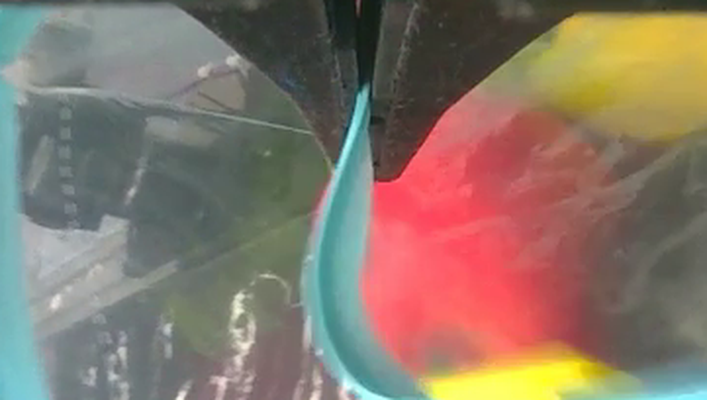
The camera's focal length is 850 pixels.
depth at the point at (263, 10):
7.9 centimeters
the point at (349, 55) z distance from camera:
9.3 centimeters
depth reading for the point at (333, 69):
9.4 centimeters
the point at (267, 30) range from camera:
8.4 centimeters
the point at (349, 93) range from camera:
10.4 centimeters
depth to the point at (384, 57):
9.4 centimeters
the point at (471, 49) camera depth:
8.9 centimeters
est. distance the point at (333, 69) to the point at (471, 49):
1.5 centimeters
